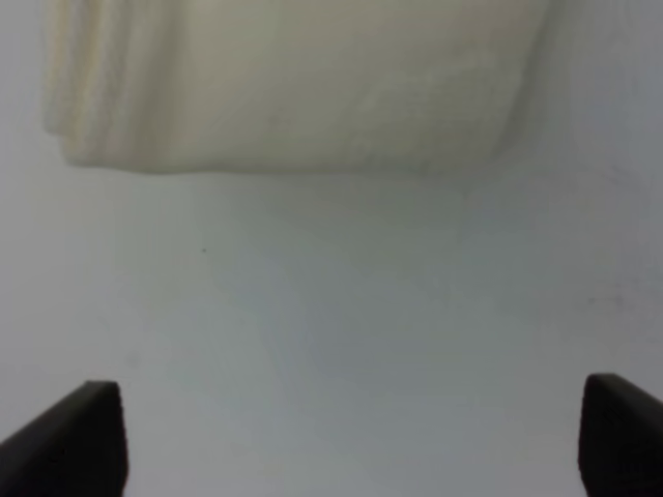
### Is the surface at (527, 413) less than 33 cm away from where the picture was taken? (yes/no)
Yes.

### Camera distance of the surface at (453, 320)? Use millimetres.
The distance between the lens and the surface at (453, 320) is 207 mm.

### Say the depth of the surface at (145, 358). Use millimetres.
The depth of the surface at (145, 358) is 212 mm.

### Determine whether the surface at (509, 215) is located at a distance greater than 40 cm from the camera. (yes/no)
No.

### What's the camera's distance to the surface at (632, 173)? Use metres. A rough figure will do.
The surface at (632, 173) has a depth from the camera of 0.19 m.

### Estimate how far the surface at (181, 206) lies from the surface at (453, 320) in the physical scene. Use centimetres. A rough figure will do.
Taking depth into account, the surface at (453, 320) and the surface at (181, 206) are 9 cm apart.

